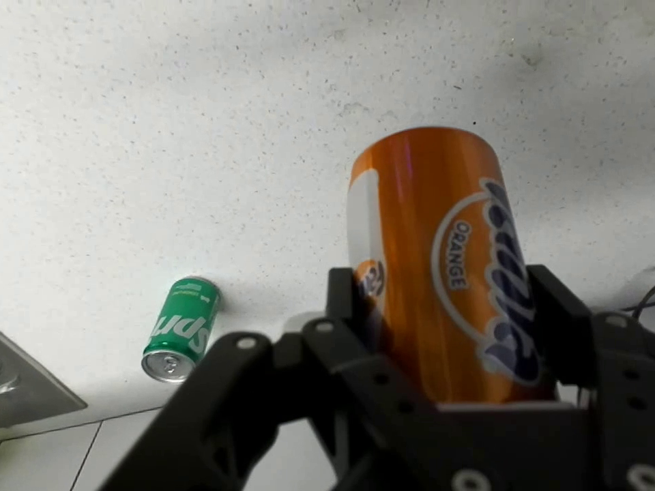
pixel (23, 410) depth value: 73.2 cm.
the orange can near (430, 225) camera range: 14.1 cm.
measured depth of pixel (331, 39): 38.0 cm.
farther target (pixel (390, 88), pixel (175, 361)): Pixel (175, 361).
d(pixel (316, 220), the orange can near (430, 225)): 35.1 cm.
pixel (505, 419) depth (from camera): 9.4 cm.
